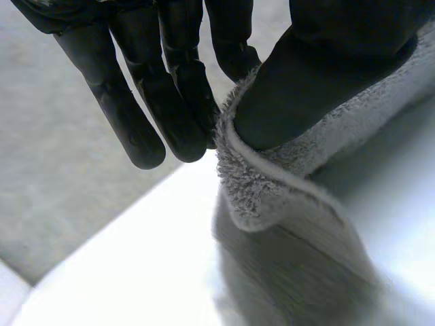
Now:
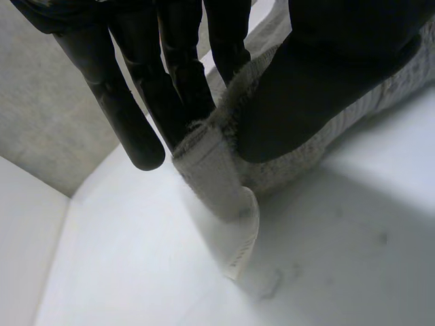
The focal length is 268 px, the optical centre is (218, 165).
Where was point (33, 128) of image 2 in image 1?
[15, 213]
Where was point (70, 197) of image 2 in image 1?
[33, 285]
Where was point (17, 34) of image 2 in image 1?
[22, 132]
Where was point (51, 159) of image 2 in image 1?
[24, 245]
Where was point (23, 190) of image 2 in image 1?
out of view
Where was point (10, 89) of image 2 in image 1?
[3, 177]
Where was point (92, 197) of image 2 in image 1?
[47, 298]
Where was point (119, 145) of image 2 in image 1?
[95, 235]
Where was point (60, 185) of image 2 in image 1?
[27, 271]
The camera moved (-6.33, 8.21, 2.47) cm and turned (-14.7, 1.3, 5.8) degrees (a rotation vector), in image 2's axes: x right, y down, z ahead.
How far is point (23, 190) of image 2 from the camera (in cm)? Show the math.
In image 1: out of view, so can't triangulate
Depth ≈ 51.2 cm
